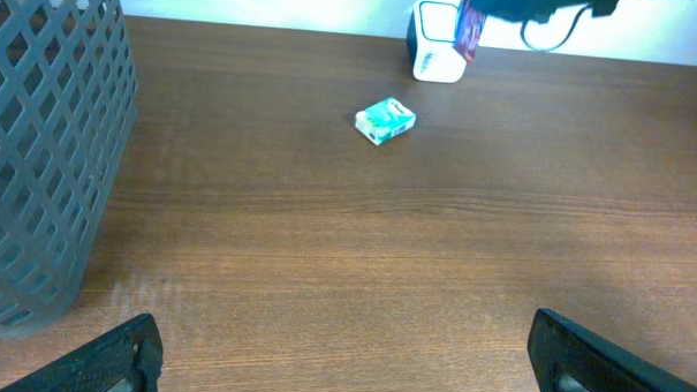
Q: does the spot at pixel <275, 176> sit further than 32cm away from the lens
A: Yes
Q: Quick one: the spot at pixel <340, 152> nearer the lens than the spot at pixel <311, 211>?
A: No
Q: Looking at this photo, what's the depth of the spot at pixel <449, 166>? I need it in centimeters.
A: 53cm
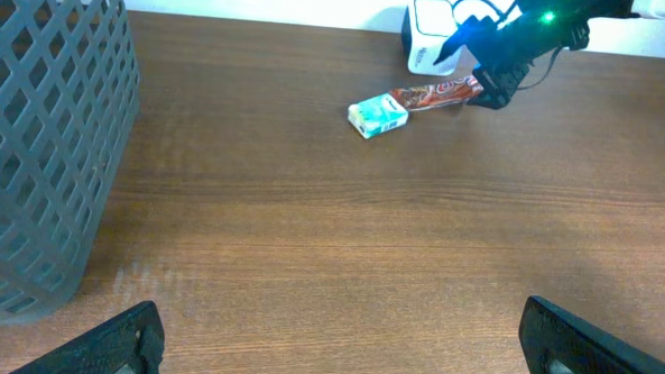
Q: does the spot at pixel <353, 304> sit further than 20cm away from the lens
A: Yes
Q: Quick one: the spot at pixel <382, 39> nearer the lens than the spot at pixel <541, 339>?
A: No
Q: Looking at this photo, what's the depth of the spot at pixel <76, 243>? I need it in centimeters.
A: 33cm
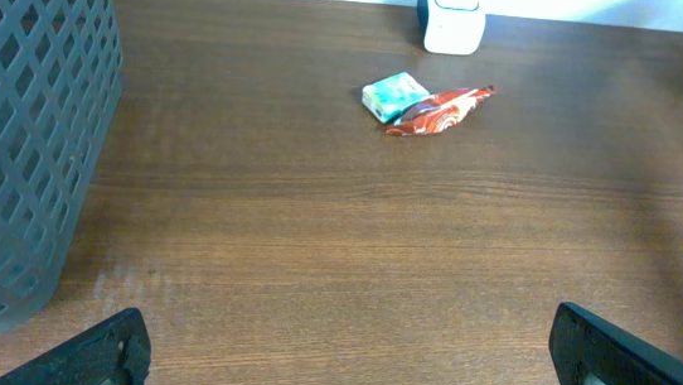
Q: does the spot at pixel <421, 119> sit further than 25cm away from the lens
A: Yes
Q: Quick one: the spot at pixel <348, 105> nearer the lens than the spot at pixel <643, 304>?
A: No
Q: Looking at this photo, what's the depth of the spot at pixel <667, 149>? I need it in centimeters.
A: 57cm
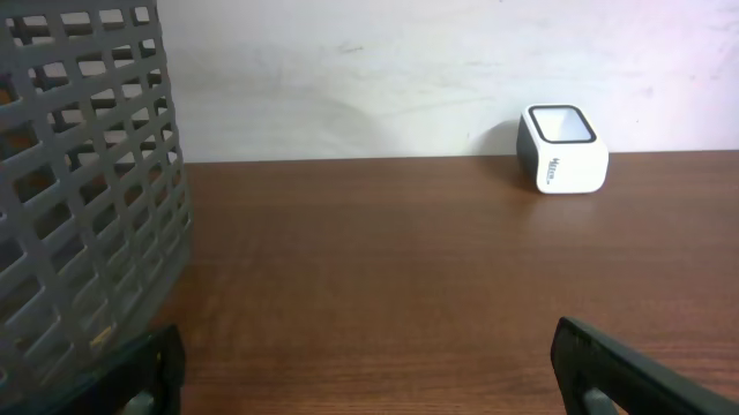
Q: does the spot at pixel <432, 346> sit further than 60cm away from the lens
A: No
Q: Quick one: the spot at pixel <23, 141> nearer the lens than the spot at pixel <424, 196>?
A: Yes
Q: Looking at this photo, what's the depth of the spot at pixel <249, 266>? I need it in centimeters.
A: 39cm
